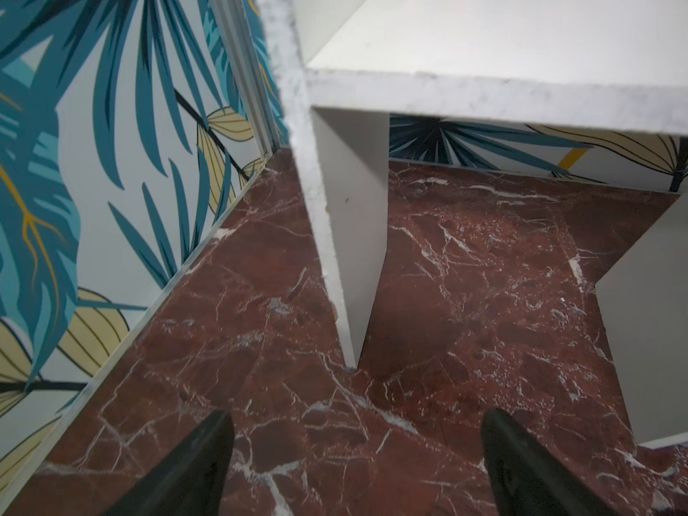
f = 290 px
Operator: Say the depth of the point at x=381, y=356.
Robot: approximately 0.290 meters
Operator: What's nearer the camera in this picture, the point at x=569, y=186 or the point at x=504, y=361?
Robot: the point at x=504, y=361
Operator: Between the point at x=268, y=36 and the point at x=186, y=347, which is further from where the shot was taken?
Robot: the point at x=186, y=347
Operator: Estimate how far from the lens the point at x=222, y=153 is.
Robot: approximately 0.491 meters
Operator: Need depth of the point at x=610, y=213 from the camera.
Robot: approximately 0.370 meters
Operator: How far apart, point to point, are the point at x=222, y=153 and the point at x=381, y=356?
Robot: approximately 0.404 meters
